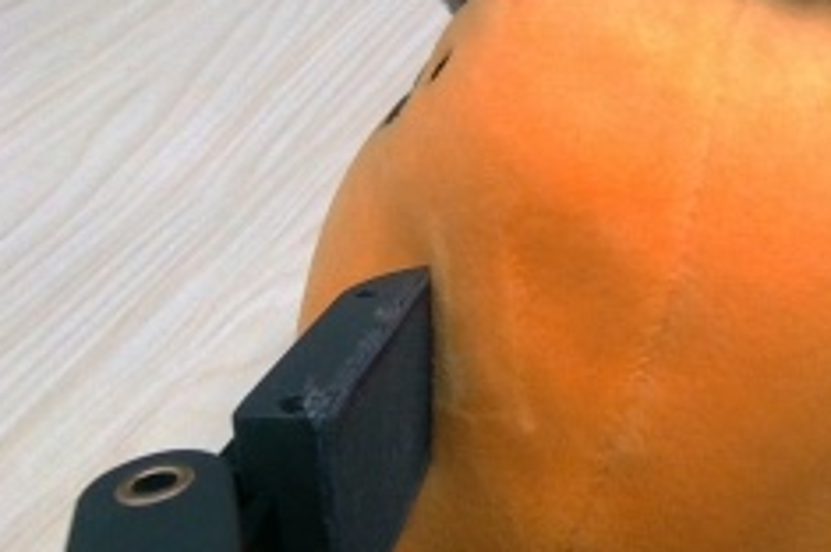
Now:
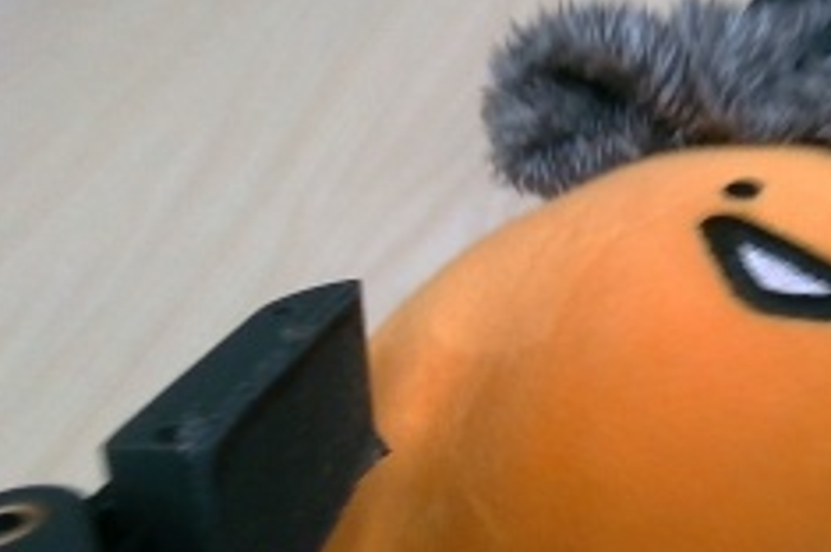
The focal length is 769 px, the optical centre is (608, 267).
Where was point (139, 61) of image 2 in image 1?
[99, 19]
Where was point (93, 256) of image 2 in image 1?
[25, 191]
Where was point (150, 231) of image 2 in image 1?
[89, 172]
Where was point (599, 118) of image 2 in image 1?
moved
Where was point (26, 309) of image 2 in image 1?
out of view
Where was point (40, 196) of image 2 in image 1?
out of view
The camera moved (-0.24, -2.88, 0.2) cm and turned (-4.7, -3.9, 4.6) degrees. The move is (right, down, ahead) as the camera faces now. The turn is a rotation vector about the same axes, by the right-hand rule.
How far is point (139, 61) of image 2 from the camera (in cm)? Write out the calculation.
In image 1: (99, 19)
Lens distortion: small
With the camera's turn undone = (99, 19) rotated by (4.7, 3.9, -4.6) degrees = (138, -1)
Shift in y = -1 − 61 = -62 px
Pixels from centre = -1 − 267 = -268 px
Depth = (focal length × move down − pixels from centre × move ahead) / shift = (769 × (-2.88) − (-268) × 0.2) / (-62) = (-2214.72 − (-53.6)) / (-62) = -2161.12 / (-62) = 34.9 cm
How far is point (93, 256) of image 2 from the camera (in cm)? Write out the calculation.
In image 1: (25, 191)
Lens distortion: small
With the camera's turn undone = (25, 191) rotated by (4.7, 3.9, -4.6) degrees = (92, 175)
Shift in y = 175 − 256 = -81 px
Pixels from centre = 175 − 267 = -92 px
Depth = (focal length × move down − pixels from centre × move ahead) / shift = (769 × (-2.88) − (-92) × 0.2) / (-81) = (-2214.72 − (-18.4)) / (-81) = -2196.32 / (-81) = 27.1 cm
